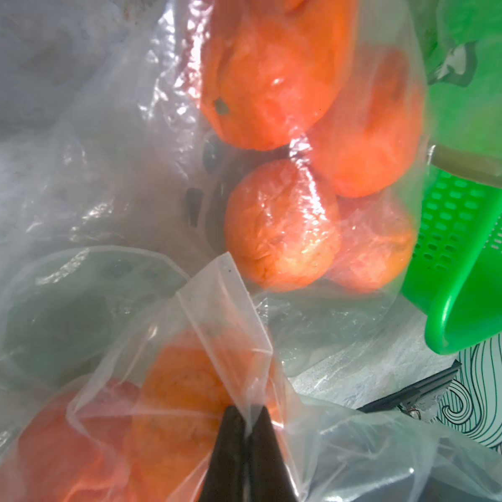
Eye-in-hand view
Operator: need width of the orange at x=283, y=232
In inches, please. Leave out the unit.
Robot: 2.3
